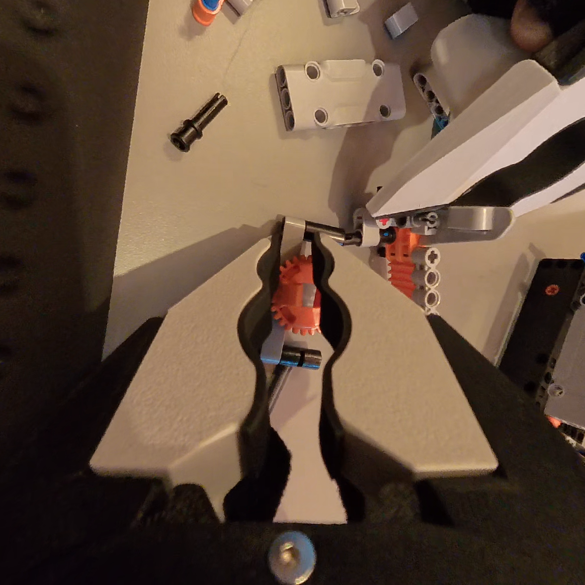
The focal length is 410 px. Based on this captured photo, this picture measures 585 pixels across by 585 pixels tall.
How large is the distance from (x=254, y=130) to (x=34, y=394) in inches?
4.31

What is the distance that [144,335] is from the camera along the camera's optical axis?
0.089 meters

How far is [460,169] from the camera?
12.8 cm

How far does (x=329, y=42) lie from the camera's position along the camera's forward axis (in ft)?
0.523

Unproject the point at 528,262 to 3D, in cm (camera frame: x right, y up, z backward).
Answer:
(13.7, 1.8, -23.2)

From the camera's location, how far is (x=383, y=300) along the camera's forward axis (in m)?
0.100

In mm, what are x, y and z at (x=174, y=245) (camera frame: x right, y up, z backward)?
(-40, 17, -139)

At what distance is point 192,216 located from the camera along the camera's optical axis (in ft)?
0.460

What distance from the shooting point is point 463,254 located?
0.675 feet

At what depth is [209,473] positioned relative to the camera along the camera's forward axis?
0.069 metres

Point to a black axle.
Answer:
(328,231)

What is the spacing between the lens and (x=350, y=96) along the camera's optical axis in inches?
6.22

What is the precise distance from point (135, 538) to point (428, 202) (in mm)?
124

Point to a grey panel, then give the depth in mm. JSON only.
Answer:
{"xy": [339, 92], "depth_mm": 155}

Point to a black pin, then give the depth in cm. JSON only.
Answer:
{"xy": [198, 121], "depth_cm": 13.2}

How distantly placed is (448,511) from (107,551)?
46mm

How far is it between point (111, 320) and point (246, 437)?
0.264 ft
